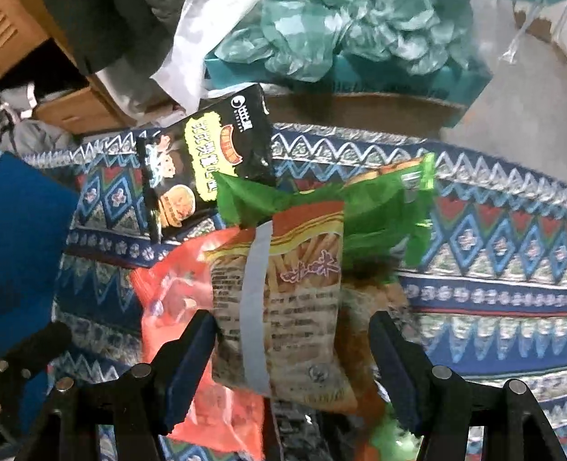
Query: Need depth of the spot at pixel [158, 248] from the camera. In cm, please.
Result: 20.7 cm
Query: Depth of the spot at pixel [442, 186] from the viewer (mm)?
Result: 182 mm
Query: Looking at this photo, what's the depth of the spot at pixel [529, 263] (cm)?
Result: 16.5 cm
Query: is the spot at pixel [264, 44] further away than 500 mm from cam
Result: No
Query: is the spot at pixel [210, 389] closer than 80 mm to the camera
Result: No
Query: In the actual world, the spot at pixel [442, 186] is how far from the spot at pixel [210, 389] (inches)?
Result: 8.3 in
